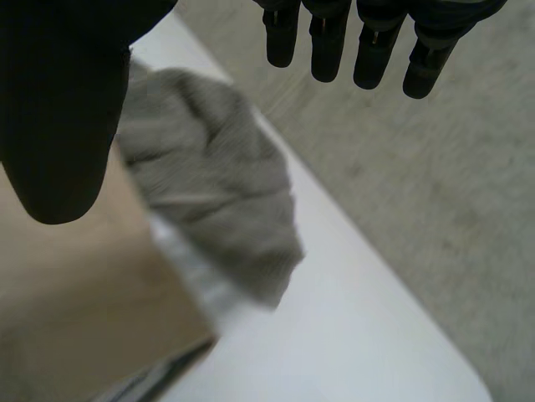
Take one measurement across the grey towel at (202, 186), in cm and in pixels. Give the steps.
Real size ~ 12.8 cm
Edges: (173, 221), (256, 126)
Apparent size = sqrt((256 - 173)**2 + (221 - 126)**2) = 126 px
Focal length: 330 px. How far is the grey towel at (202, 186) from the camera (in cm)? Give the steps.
Depth = focal length * real size / apparent size = 330 * 12.8 / 126 = 33.5 cm
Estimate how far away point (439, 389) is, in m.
0.45
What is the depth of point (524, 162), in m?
0.49
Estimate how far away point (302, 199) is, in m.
0.55
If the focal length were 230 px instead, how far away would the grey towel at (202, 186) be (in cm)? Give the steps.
Depth = focal length * real size / apparent size = 230 * 12.8 / 126 = 23.4 cm
